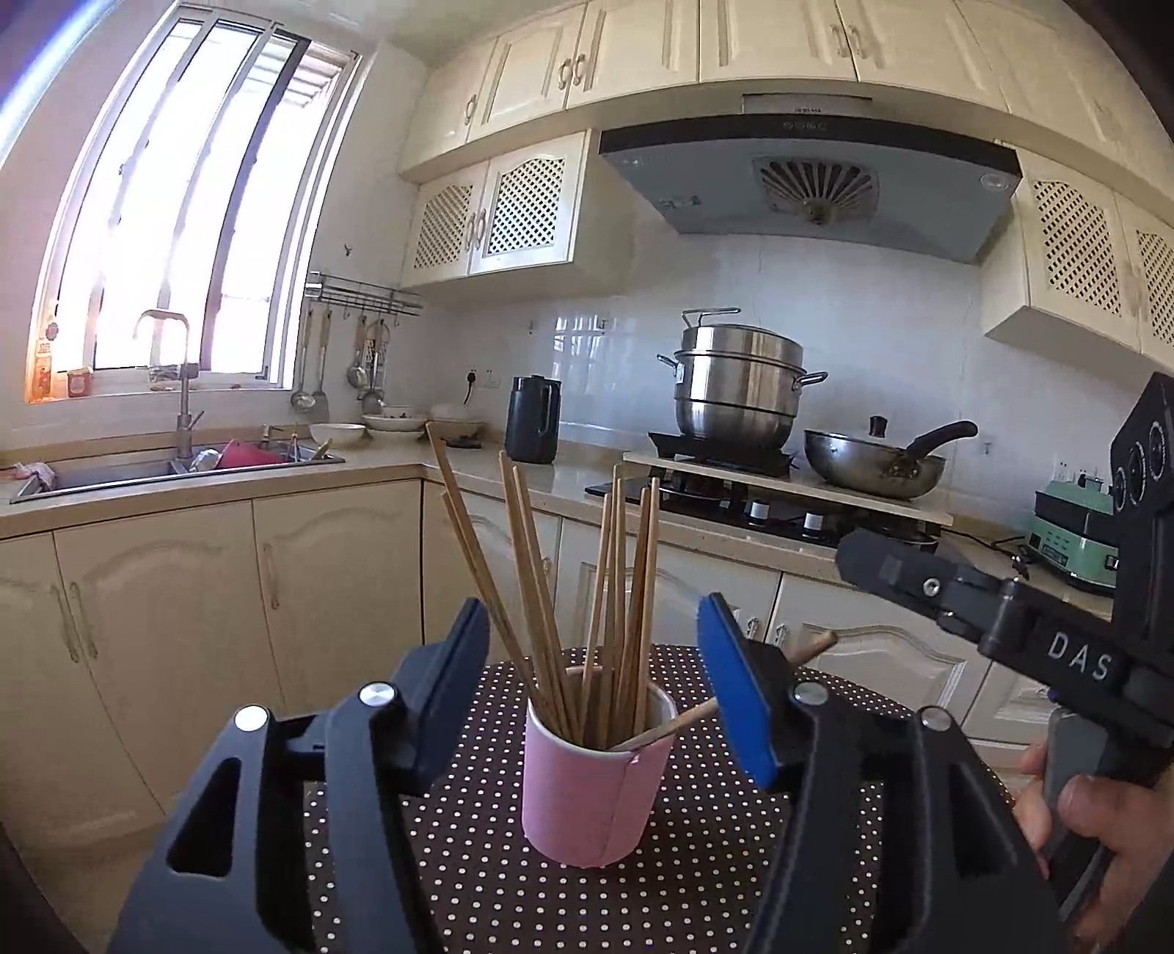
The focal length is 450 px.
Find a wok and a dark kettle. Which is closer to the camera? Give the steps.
Wok: at (872, 461), depth ≈ 68.8 cm
Dark kettle: at (533, 419), depth ≈ 117.3 cm
Depths: 68.8 < 117.3
Answer: wok
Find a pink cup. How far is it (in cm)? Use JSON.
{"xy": [595, 778], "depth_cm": 18.8}
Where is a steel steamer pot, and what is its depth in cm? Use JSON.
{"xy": [739, 390], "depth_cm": 84.7}
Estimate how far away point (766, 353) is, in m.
0.828
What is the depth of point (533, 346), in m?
1.549
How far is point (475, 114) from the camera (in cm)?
104.0
